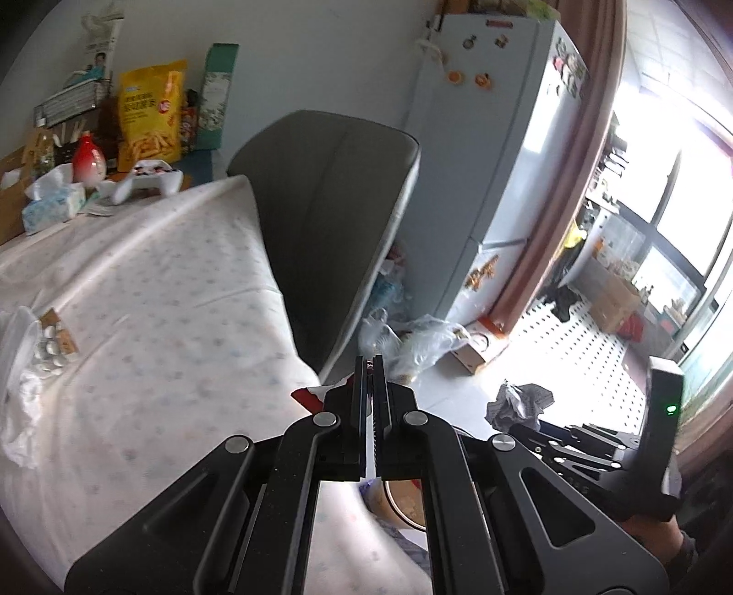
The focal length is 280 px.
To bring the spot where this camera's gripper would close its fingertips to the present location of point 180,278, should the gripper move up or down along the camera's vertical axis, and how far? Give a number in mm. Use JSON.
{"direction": "up", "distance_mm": 51}

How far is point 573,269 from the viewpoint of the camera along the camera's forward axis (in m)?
1.93

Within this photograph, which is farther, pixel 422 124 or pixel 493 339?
pixel 493 339

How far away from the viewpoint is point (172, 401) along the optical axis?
162 millimetres

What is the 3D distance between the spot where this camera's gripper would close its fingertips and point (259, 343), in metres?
0.13

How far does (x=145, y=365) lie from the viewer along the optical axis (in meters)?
0.17

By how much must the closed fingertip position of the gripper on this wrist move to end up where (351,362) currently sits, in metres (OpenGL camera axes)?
(-0.059, -0.241, -0.971)

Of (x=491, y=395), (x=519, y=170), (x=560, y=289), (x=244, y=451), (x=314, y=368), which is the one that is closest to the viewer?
(x=244, y=451)

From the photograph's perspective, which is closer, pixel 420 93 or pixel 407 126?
pixel 420 93

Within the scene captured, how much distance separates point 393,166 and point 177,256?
35.0 centimetres

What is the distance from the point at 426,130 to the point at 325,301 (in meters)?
0.82

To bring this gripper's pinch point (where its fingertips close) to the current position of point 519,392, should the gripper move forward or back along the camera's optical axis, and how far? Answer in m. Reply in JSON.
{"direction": "forward", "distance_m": 0.095}

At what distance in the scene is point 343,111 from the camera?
2.910 feet

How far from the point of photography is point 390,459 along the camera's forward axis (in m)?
0.07

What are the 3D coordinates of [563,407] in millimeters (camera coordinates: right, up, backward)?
(1030, -593, -1117)

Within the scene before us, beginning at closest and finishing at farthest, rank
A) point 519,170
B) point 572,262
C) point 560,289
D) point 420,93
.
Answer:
point 519,170 < point 420,93 < point 572,262 < point 560,289

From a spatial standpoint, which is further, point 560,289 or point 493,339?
point 560,289

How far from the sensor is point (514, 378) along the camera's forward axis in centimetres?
122.1

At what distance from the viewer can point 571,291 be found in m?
2.12

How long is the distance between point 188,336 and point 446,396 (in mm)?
1069

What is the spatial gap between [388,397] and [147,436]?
178mm

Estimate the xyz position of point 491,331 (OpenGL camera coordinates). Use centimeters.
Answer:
(62.1, -18.8, -129.1)

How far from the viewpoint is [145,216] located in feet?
0.96

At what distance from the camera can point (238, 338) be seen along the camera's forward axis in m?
0.23

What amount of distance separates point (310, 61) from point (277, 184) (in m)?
0.56

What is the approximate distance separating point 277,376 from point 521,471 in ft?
0.62

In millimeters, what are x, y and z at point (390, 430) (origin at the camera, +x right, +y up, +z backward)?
(7, -42, -78)
